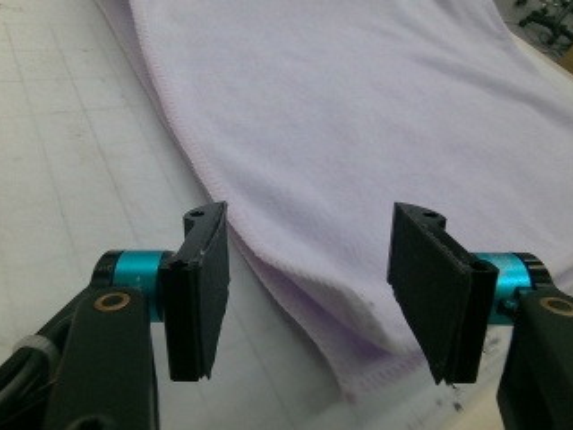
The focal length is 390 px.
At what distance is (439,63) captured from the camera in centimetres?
32.8

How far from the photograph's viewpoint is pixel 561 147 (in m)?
0.30

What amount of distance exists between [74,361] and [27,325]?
6.9 cm

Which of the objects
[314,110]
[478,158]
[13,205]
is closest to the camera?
[13,205]

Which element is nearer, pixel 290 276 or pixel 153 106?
pixel 290 276

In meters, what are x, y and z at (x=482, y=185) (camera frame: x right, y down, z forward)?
(0.114, -0.017, 0.231)

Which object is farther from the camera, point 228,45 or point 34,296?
point 228,45

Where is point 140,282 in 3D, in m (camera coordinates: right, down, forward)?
(-0.028, 0.013, 0.074)

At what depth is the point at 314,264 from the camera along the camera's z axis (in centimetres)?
14.0

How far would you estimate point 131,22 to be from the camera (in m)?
0.22

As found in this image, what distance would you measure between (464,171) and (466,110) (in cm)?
7.9

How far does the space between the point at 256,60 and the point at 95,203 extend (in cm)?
14.1

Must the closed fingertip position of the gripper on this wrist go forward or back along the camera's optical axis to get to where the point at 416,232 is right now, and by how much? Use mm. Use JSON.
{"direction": "back", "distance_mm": 21}

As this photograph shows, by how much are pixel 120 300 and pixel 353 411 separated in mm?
86

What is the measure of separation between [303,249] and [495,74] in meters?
0.30

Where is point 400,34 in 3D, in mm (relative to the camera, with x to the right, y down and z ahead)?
(97, -153, 333)

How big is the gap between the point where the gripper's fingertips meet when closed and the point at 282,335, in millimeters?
37

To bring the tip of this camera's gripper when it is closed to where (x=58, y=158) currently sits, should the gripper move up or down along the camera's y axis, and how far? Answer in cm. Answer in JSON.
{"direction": "up", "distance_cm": 2.9}

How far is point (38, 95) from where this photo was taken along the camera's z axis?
0.16 m

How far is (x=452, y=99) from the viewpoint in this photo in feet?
0.96

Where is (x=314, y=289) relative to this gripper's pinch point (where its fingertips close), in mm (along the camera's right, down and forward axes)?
(3, 16, 10)

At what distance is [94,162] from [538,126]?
325 mm

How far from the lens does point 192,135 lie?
17.4 cm

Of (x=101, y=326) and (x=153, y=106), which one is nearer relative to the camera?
(x=101, y=326)

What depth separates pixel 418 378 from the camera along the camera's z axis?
130 millimetres

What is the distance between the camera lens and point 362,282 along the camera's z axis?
145mm

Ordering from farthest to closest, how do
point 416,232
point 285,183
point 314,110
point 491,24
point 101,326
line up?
point 491,24 → point 314,110 → point 285,183 → point 416,232 → point 101,326
